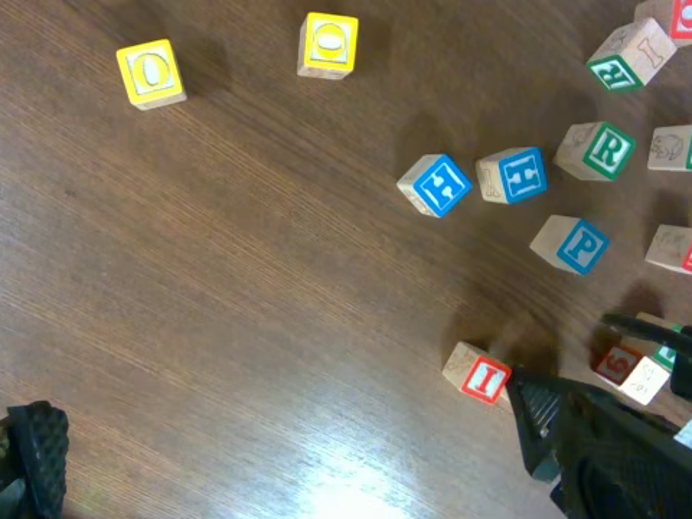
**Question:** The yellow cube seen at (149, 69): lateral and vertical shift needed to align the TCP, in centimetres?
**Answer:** Slide 8 centimetres left and 5 centimetres up.

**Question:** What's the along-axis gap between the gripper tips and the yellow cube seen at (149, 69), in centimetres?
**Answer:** That'd be 21 centimetres.

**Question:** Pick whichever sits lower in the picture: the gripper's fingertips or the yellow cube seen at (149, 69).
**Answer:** In the picture, the gripper's fingertips appear lower than the yellow cube seen at (149, 69).

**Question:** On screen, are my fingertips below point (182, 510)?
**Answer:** No.

